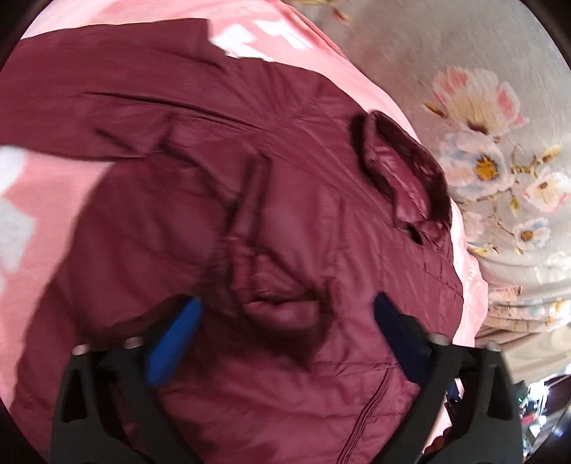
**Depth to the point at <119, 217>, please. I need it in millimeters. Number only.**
92

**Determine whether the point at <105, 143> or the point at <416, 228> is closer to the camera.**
point at <105, 143>

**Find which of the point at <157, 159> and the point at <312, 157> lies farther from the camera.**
point at <312, 157>

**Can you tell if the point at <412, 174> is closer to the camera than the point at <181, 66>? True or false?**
false

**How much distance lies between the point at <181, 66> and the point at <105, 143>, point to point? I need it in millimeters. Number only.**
86

